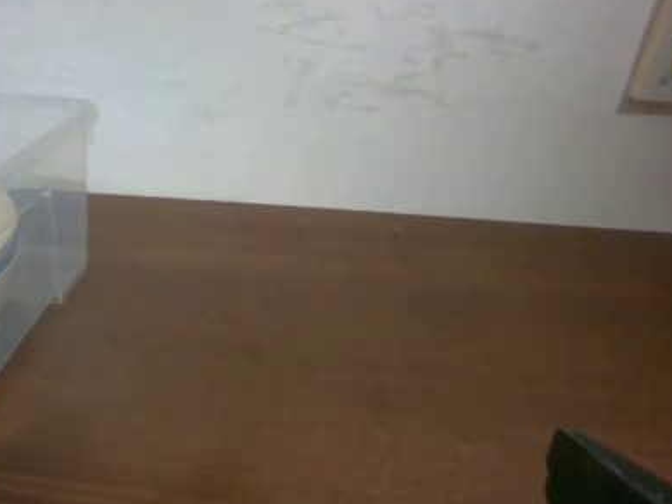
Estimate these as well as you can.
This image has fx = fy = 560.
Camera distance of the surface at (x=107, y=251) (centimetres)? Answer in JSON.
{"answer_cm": 48.6}
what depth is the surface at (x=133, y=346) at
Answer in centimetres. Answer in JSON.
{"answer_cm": 37.4}
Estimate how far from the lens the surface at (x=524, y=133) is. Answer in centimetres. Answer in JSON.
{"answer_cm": 60.0}
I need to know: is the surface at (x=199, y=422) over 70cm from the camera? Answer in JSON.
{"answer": false}
